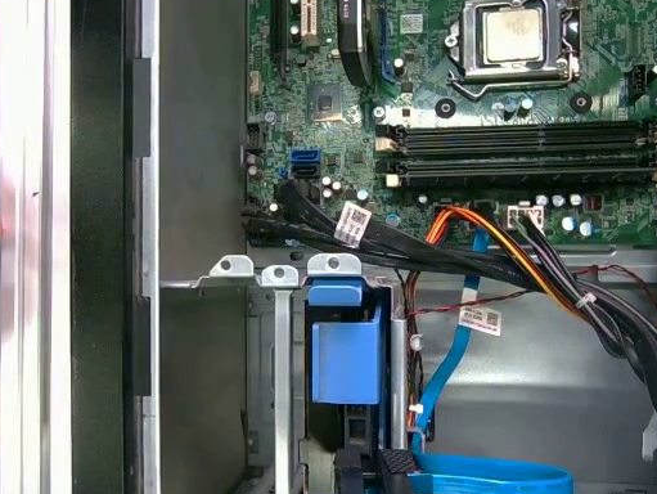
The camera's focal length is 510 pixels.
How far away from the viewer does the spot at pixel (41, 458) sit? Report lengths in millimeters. Its depth is about 357 mm.
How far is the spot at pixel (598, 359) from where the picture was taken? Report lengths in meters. The depth is 0.297 m.
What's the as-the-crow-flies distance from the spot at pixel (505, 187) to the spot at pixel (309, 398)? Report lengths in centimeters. ~18.2 cm
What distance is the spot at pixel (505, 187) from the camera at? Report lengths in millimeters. 287 mm, roughly.
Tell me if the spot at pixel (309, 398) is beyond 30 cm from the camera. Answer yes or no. No
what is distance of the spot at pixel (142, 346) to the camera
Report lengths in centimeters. About 16.3 cm from the camera.
